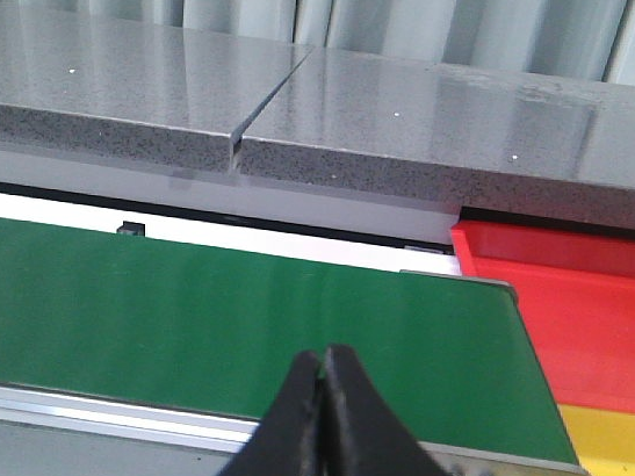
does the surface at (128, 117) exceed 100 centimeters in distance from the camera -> no
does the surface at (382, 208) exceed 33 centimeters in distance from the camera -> yes
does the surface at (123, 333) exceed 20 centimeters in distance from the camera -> yes
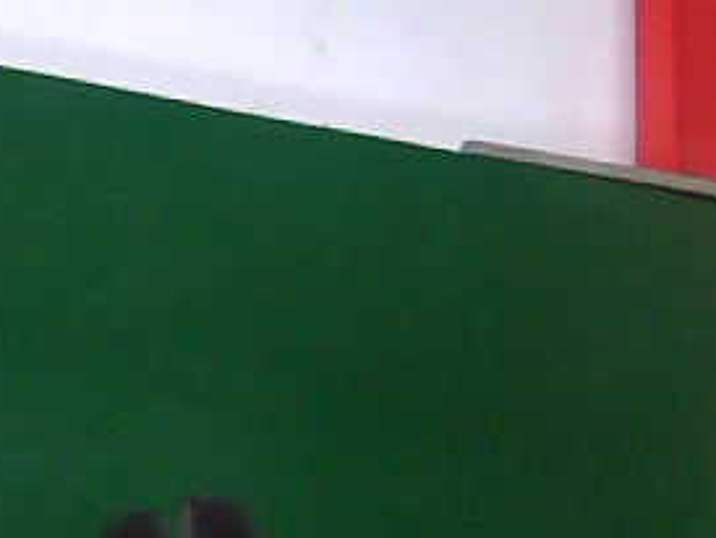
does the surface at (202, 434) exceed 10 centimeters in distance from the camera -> yes
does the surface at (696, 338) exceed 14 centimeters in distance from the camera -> yes
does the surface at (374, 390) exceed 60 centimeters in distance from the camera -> no
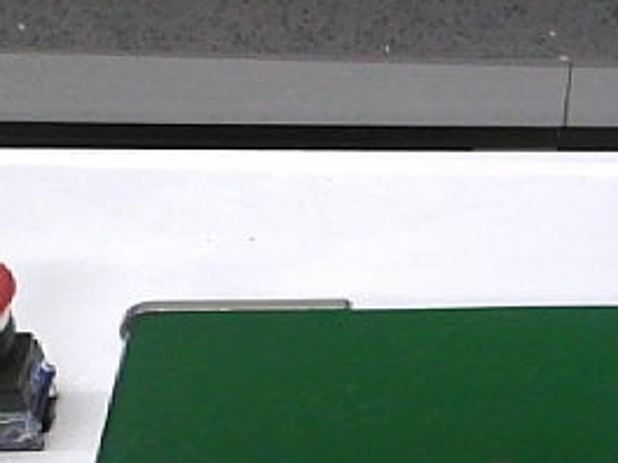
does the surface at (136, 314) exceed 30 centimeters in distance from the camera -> yes
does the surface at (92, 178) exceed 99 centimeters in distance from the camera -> no
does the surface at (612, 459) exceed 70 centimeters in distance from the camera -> no
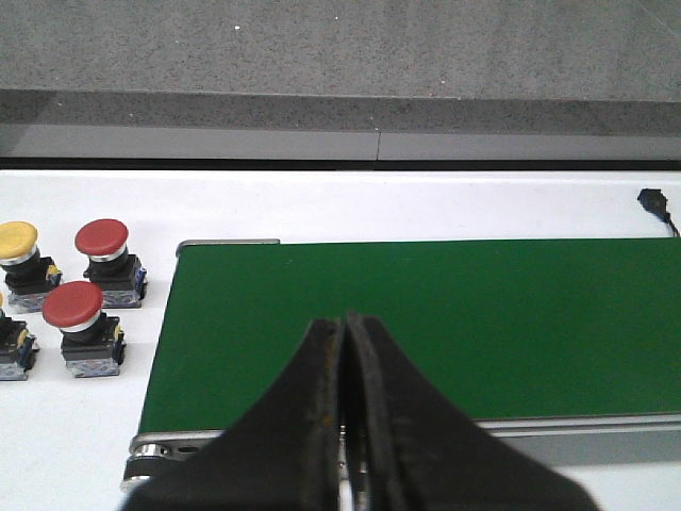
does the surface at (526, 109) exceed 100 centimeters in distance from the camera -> no
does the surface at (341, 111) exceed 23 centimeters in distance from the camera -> yes
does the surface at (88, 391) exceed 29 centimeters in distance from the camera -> yes
